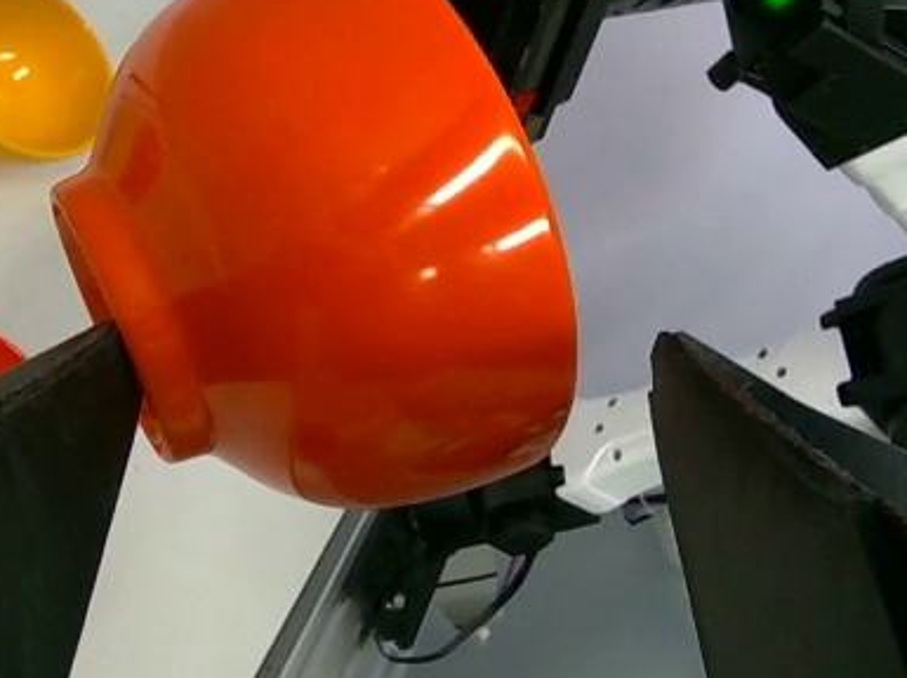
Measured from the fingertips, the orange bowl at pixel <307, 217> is 3.2 cm away.
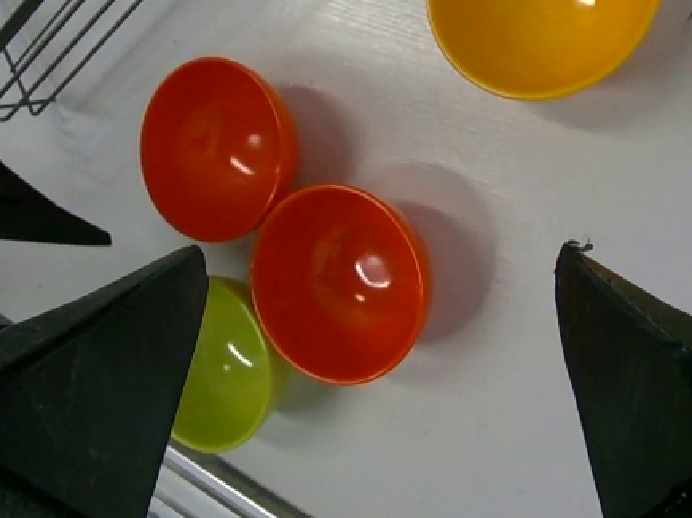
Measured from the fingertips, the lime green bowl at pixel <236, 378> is 30.7 cm away.
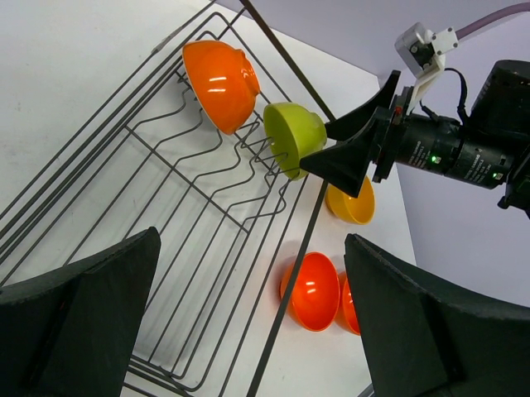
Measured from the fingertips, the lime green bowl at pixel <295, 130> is 27.8 cm away.
